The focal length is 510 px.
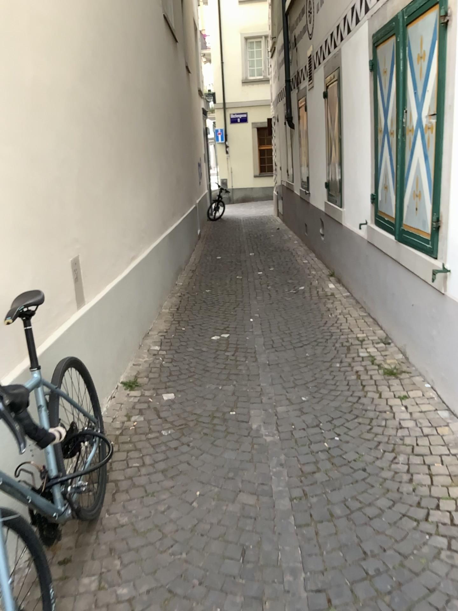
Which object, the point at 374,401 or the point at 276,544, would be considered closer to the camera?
the point at 276,544

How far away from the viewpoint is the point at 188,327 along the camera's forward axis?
4.89m

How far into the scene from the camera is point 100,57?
11.8 feet

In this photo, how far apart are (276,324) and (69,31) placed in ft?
9.60

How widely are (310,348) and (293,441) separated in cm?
145

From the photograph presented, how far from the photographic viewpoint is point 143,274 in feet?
14.9

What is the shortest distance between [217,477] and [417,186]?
218cm

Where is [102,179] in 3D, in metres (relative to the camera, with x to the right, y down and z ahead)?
(-0.88, -0.86, 3.54)

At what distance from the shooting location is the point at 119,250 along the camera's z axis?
390 cm

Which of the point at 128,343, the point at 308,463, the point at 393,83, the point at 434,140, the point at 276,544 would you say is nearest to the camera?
the point at 276,544

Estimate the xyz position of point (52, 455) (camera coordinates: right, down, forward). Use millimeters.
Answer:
(-612, 524, 1771)

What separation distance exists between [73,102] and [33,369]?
1733 mm

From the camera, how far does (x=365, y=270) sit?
4.87 m

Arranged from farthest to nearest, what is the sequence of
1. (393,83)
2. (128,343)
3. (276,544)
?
(128,343)
(393,83)
(276,544)

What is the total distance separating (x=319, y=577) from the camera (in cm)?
190

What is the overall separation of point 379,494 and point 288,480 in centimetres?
43

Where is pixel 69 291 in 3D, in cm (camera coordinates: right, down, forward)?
(-88, -7, 282)

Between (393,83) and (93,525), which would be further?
(393,83)

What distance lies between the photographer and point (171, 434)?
294 cm

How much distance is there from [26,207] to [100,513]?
1.39m

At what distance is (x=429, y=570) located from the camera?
188cm

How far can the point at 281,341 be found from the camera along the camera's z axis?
442 centimetres

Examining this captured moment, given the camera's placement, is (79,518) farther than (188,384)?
No
